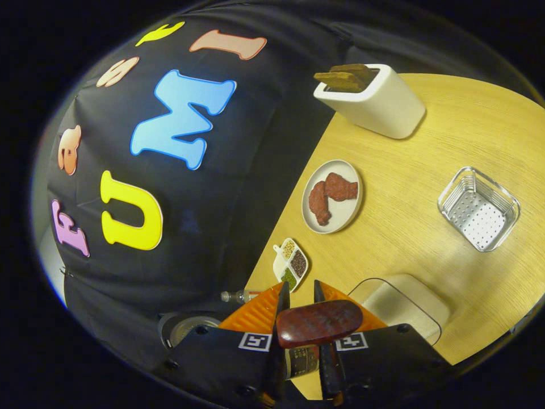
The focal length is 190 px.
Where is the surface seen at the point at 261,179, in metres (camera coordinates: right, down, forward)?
(-0.039, -0.100, 0.643)

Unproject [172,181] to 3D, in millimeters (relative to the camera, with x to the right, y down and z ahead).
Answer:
(-353, -91, 566)

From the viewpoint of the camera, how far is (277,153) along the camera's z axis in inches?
24.31

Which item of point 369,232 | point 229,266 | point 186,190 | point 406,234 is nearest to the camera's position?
point 406,234

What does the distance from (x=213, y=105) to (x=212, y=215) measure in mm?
439

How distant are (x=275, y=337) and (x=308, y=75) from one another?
2.564ft

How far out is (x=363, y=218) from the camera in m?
0.36

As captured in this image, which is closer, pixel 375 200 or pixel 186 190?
pixel 375 200

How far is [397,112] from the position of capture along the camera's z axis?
222 millimetres

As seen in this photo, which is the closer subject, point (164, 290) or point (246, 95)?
point (246, 95)

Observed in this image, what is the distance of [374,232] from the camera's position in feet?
1.06

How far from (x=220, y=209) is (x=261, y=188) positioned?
175 mm

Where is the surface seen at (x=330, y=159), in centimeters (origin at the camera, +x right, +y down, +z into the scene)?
(16.7, -15.0, 49.6)

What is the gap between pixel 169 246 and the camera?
643mm

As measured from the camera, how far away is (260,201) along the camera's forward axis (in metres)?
0.67

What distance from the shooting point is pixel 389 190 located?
312 millimetres

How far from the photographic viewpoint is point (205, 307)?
2.656 ft

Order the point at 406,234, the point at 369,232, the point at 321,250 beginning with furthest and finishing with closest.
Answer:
the point at 321,250 > the point at 369,232 > the point at 406,234

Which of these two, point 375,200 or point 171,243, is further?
point 171,243

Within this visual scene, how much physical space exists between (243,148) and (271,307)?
1.893 feet

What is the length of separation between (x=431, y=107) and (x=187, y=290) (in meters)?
1.19

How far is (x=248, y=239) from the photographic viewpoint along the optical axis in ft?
2.37

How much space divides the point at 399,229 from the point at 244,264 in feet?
2.18
